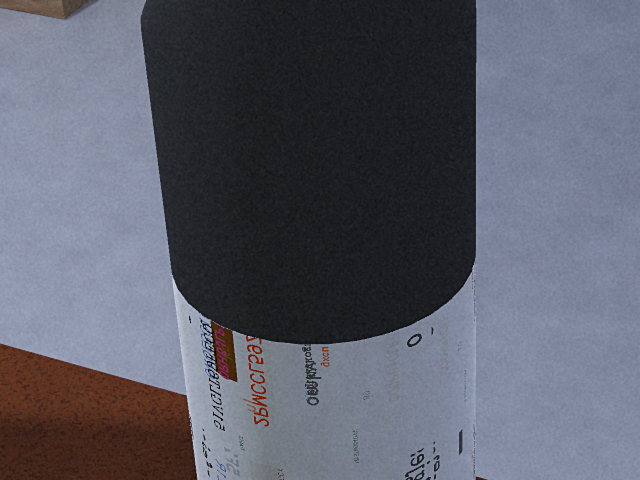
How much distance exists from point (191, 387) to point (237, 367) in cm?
3.3

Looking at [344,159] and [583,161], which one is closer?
[344,159]

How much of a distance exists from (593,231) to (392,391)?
143.4cm

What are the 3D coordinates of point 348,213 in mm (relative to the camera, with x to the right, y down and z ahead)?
(7, -7, 416)

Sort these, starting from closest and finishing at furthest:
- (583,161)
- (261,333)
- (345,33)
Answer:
(345,33) → (261,333) → (583,161)

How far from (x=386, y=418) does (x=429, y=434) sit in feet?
0.063

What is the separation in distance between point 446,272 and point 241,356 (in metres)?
0.060

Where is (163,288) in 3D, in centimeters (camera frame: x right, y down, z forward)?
(-17.2, 5.3, 180.9)

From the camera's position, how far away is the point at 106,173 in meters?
2.012

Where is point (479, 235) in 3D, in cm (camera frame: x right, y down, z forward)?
(18.0, -0.5, 186.2)

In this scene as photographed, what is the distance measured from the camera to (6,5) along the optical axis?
2391 mm

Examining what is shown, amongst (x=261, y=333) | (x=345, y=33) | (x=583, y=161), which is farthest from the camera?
(x=583, y=161)

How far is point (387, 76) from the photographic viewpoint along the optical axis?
0.398 metres

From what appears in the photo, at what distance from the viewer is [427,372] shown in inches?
18.01

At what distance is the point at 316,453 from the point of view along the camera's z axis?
46.1cm

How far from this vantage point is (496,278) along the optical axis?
179.2 centimetres

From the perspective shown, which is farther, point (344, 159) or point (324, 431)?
point (324, 431)

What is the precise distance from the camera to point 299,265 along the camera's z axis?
0.425 metres

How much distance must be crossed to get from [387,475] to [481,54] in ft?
5.849

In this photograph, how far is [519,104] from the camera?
209.8 cm

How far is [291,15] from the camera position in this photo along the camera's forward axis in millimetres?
393

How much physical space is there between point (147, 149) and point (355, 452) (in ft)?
5.307
